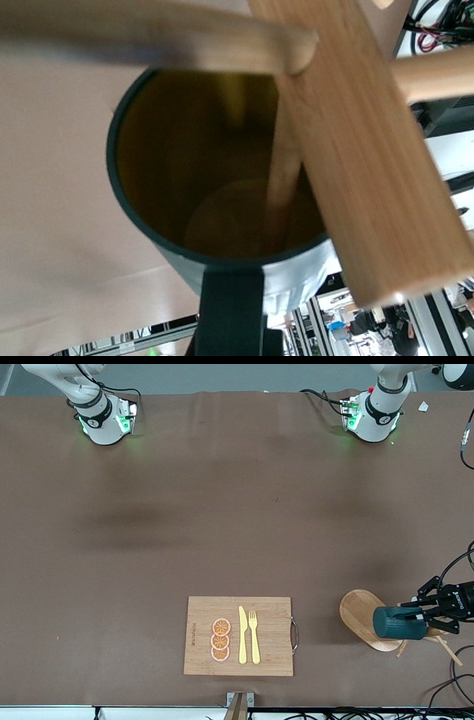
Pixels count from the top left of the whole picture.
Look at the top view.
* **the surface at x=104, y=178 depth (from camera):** 59.2 cm
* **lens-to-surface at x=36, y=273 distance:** 85.4 cm
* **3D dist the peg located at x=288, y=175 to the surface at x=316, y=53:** 4.0 cm
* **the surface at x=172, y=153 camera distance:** 16.4 cm
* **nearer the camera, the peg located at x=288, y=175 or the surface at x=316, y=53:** the surface at x=316, y=53
